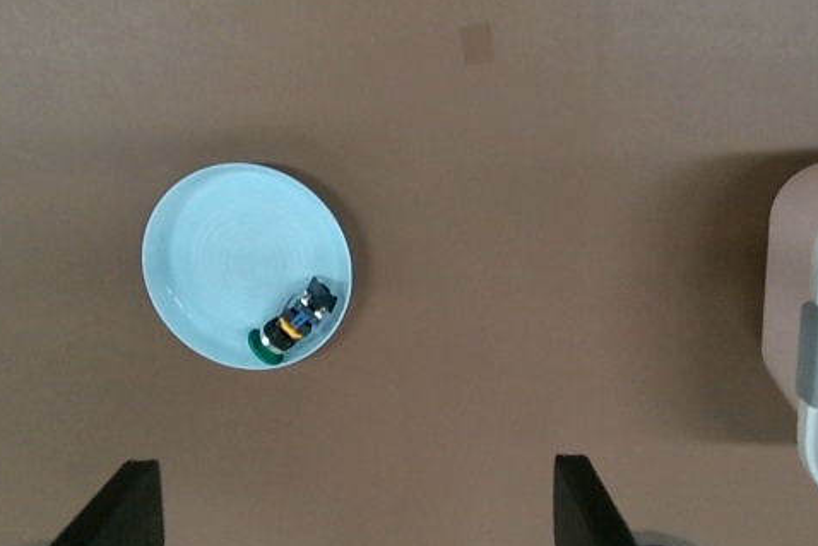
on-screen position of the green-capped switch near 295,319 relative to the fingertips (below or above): Above.
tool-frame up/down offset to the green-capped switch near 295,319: 0.06 m down.
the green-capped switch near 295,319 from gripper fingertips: 0.39 m.
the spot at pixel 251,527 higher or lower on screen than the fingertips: Lower.
